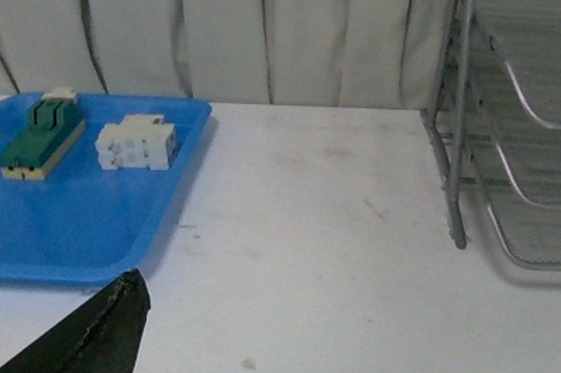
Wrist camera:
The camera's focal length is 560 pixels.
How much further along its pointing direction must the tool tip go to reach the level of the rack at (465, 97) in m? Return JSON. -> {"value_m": 0.400}
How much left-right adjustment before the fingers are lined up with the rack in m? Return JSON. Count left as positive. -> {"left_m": -0.131}
